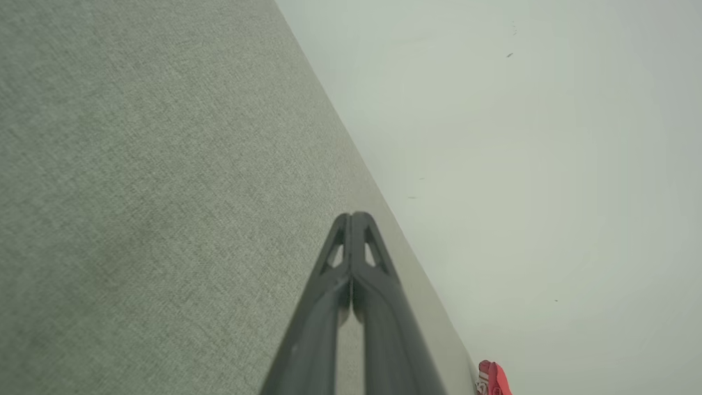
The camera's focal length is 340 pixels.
Distance from camera to pixel (87, 288): does it exceed 8.2cm? Write 1 for yes and 0 for no.

1

Which would the camera see as farther away: pixel (138, 309) or pixel (498, 196)?

pixel (498, 196)

Estimate the distance from the camera to pixel (50, 28). Use centimetres. Leave out the unit.

16.4

Compare the depth of pixel (50, 127) and pixel (543, 172). Which is farther?

pixel (543, 172)

Depth estimate for pixel (572, 302), please. Use centimetres. Leave out the unit.

76.0

What is the true 3D distance from pixel (498, 196) to pixel (50, 127)? Use centimetres. Leave out the unit.

67.5

Estimate, in the real 3D scene, the distance from pixel (50, 28) to pixel (543, 172). Use centimetres. Leave out the unit.

70.1

What is the true 3D distance from pixel (138, 309) to pixel (87, 288)? Use centimetres. Leave out the unit.

2.4

